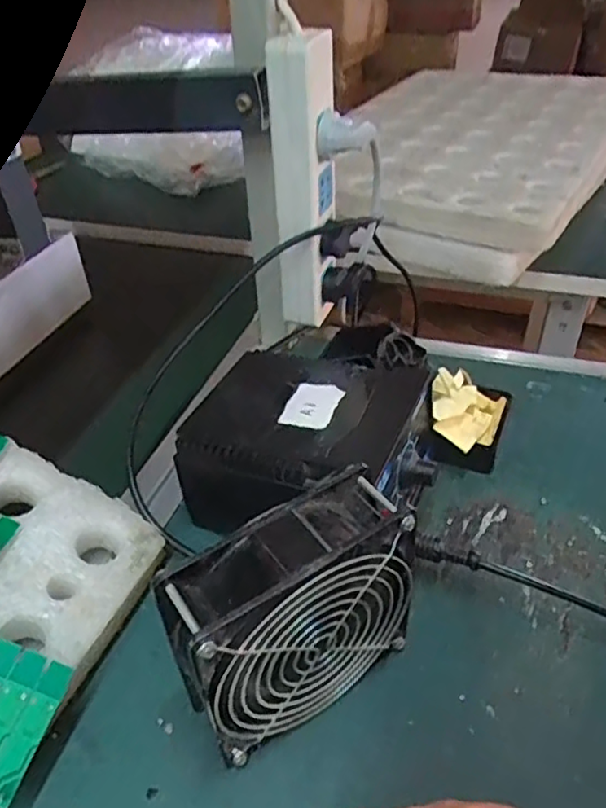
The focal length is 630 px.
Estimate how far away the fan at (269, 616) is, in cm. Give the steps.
Edge pixels: (176, 665), (416, 524)
Physical size ≈ 13.8 cm
Size in pixels = √((416 − 176)² + (665 − 524)²) = 278 px
Distance = focal length × physical size ÷ size in pixels = 630 × 13.8 ÷ 278 = 31.3 cm
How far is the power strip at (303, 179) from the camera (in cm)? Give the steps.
Edge pixels: (297, 33), (307, 324)
Physical size ≈ 23.0 cm
Size in pixels = √((307 − 297)² + (324 − 33)²) = 291 px
Distance = focal length × physical size ÷ size in pixels = 630 × 23.0 ÷ 291 = 49.8 cm
